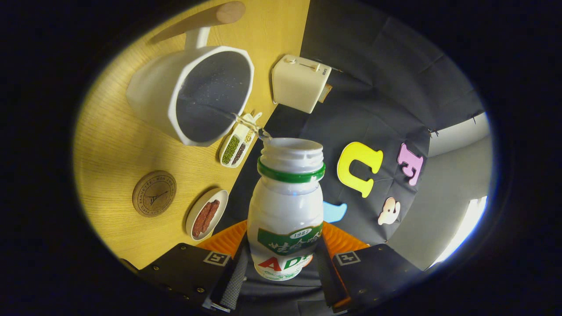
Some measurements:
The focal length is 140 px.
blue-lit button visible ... no
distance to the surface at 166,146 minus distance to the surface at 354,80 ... -0.640 metres
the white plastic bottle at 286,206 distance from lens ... 0.082 metres
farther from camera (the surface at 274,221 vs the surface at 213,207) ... the surface at 213,207
